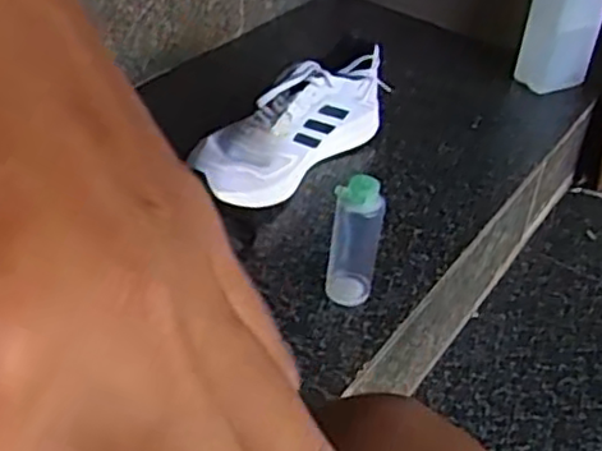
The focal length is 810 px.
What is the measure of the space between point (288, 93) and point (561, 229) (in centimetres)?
49.9

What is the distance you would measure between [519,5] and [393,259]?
0.603 m

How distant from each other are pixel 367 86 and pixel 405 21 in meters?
0.467

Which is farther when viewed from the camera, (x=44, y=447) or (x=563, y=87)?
(x=563, y=87)

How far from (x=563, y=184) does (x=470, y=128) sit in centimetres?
27.3

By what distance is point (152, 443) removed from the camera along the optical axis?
0.114 m

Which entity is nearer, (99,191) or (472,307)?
(99,191)

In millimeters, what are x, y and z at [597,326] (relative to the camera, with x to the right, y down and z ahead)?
(379, 129, 1015)

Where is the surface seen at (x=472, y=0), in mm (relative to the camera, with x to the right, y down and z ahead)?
(283, -373, 1312)

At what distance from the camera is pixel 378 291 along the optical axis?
81.9cm

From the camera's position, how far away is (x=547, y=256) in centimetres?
111.1

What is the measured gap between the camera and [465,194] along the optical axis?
95.3cm

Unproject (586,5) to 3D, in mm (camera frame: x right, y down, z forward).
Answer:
(400, -309, 1103)

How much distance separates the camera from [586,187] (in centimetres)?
125.3

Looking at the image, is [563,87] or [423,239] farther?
[563,87]

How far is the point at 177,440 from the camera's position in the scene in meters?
0.116

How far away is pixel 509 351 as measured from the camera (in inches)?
38.42

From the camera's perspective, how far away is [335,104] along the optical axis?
943mm

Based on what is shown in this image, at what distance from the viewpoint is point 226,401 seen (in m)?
0.124

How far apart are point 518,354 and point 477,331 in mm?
56

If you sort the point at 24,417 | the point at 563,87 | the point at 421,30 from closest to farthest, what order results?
the point at 24,417
the point at 563,87
the point at 421,30

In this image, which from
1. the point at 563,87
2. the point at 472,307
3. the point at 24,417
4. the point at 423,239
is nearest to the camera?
the point at 24,417
